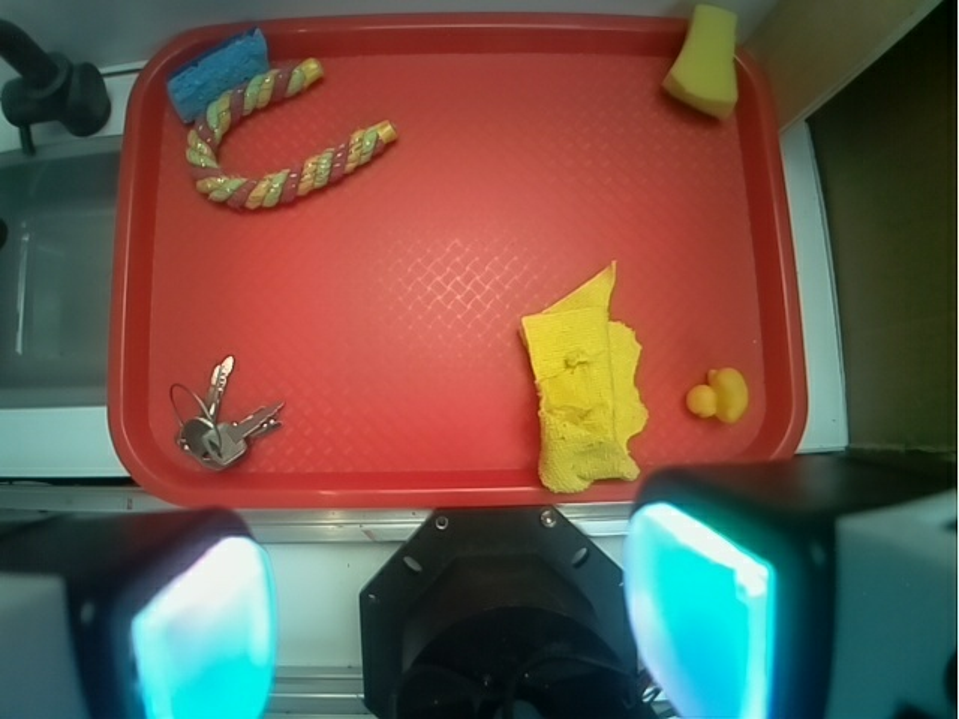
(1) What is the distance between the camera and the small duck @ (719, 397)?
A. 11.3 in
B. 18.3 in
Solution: A. 11.3 in
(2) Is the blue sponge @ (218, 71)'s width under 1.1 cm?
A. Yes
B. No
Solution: B. No
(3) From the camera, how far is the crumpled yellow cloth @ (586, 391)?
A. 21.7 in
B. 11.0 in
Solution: B. 11.0 in
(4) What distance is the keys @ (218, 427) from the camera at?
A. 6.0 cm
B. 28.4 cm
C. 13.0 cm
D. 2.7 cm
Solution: B. 28.4 cm
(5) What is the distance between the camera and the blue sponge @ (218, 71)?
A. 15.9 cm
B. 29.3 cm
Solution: B. 29.3 cm
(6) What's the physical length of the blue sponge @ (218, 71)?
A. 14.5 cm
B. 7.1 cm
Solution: B. 7.1 cm
